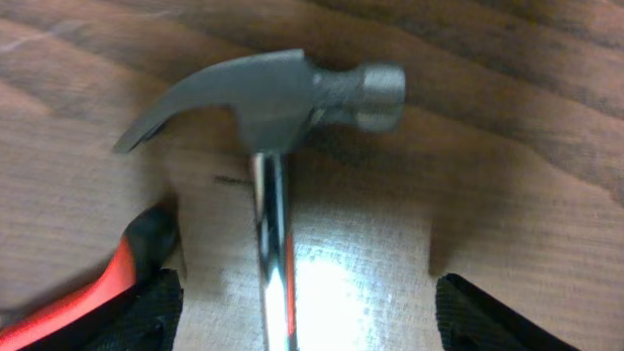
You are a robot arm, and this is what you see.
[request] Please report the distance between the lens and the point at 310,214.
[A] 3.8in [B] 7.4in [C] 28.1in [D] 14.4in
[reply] A
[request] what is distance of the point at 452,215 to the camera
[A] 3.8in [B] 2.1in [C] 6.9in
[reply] A
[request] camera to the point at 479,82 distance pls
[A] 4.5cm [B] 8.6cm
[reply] B
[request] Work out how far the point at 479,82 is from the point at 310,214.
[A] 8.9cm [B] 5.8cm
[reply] B
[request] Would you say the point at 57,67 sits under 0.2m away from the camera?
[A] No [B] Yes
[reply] B
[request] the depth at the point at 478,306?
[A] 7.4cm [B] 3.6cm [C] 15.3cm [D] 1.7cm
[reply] A
